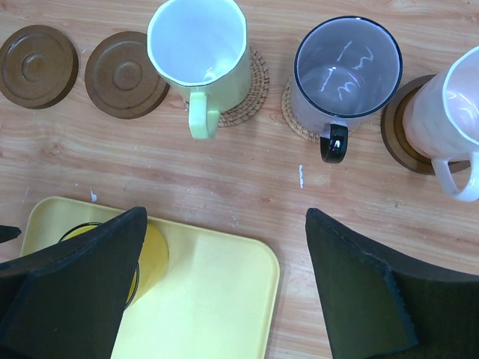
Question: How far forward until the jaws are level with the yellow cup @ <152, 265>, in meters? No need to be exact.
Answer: Roughly 0.04 m.

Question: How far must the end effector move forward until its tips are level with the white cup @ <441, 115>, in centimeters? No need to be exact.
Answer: Roughly 11 cm ahead of the tips.

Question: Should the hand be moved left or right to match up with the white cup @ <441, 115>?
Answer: Right, as far as I can tell.

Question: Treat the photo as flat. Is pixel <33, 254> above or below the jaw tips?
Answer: Pixel <33, 254> appears below the jaw tips in the photo.

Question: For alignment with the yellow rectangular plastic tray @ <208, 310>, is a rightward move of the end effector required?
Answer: nope

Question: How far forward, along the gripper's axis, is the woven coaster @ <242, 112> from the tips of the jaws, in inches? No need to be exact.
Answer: Close to 8 in.

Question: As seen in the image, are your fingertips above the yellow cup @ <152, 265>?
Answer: Yep.

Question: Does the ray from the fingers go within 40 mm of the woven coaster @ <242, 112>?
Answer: nope

